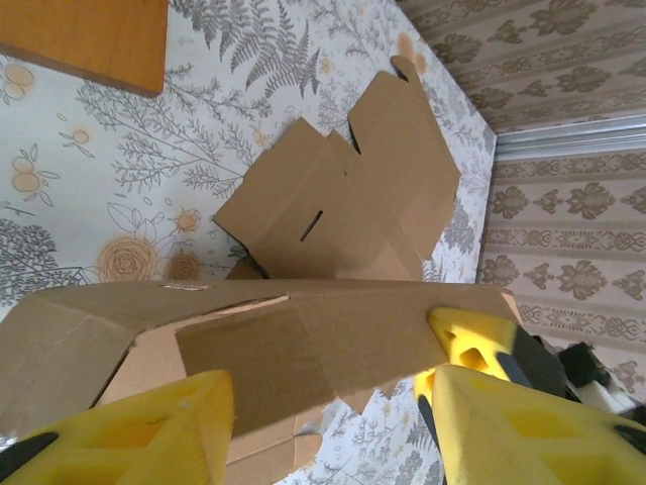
Query: Given point <175, 55> and point <225, 391>, return the one closer to the camera. Tell me briefly.
Result: Going with point <225, 391>.
Query: Range to point <478, 377>? Measure in millimeters. Tell me briefly.
Result: Somewhere near 83 mm.
Query: Tell me how far it is between point <243, 413> and point <621, 43>. Measure in millimeters. Tell me briefly.
Result: Approximately 650 mm.
Query: closest to cam between point <243, 413> and point <621, 43>? Answer in a sentence.
Result: Pretty sure it's point <243, 413>.
